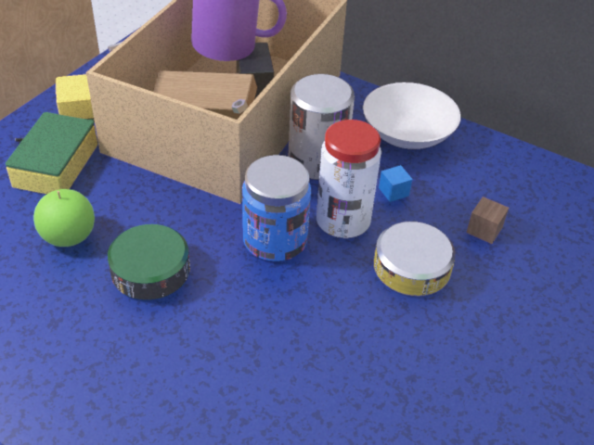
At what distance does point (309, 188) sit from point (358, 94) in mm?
307

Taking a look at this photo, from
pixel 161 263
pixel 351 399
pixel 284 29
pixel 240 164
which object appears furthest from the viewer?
pixel 284 29

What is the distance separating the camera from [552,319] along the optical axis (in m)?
0.832

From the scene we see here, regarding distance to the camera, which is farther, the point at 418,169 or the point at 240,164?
the point at 418,169

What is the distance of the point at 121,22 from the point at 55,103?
1512 millimetres

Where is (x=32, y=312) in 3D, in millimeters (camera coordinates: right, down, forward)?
(-273, 93, 810)

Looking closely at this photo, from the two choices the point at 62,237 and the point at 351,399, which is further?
the point at 62,237

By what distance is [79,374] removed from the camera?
0.761m

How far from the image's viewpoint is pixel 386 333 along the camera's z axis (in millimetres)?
810

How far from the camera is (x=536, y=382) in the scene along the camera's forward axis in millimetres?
776

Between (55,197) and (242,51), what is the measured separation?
1.070 feet

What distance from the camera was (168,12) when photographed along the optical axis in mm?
1020

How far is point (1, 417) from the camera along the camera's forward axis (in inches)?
28.51

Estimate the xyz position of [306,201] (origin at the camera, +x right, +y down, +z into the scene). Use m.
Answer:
(0.010, -0.022, 0.828)

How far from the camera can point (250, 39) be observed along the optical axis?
1.022 metres

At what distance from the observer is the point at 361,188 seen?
845 mm

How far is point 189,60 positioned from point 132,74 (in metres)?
0.145
